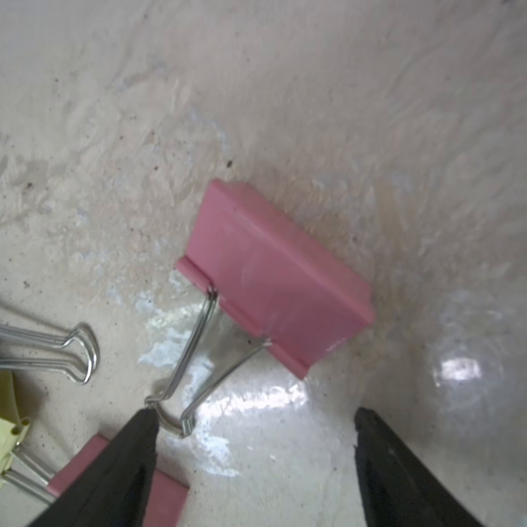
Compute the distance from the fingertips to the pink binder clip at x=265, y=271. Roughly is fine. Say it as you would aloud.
Five centimetres.

